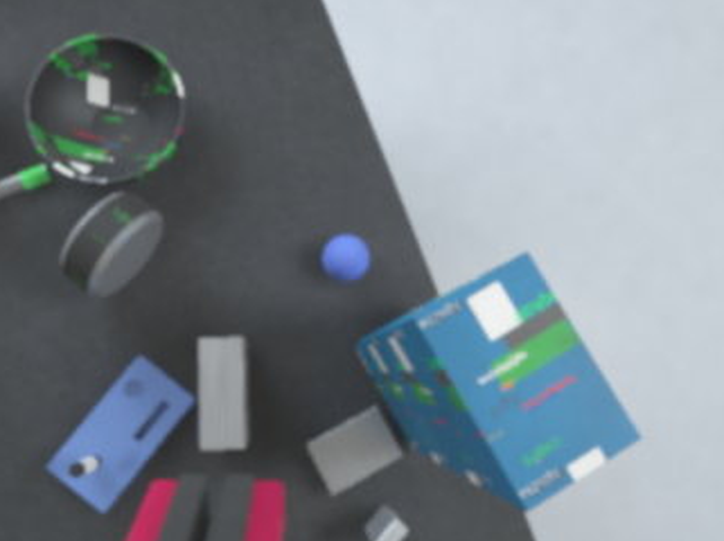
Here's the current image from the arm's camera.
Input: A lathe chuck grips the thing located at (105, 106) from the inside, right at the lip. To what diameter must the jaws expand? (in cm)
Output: About 12.2 centimetres.
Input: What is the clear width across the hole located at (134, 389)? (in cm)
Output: About 1.6 centimetres.
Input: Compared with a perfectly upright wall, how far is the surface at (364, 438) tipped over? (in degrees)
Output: About 90 deg.
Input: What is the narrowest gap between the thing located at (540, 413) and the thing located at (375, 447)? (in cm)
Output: About 1.1 centimetres.
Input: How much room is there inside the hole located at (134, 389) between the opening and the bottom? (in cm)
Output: About 0.5 centimetres.
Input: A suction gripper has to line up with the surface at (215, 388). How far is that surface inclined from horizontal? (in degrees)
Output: About 0 deg.
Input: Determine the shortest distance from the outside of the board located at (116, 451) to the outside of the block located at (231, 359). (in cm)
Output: About 1.0 centimetres.
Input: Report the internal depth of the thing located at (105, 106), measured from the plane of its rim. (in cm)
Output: About 4.7 centimetres.
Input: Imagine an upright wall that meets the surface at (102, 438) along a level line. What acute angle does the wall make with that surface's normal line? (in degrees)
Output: About 0 deg.
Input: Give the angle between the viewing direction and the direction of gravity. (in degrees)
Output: About 12 deg.
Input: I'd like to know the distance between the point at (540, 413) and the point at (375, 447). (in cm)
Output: About 24.3 centimetres.
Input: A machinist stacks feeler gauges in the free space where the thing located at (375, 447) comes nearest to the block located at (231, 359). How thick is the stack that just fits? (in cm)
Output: About 4.8 centimetres.
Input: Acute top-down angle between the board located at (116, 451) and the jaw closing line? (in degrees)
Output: About 52 deg.
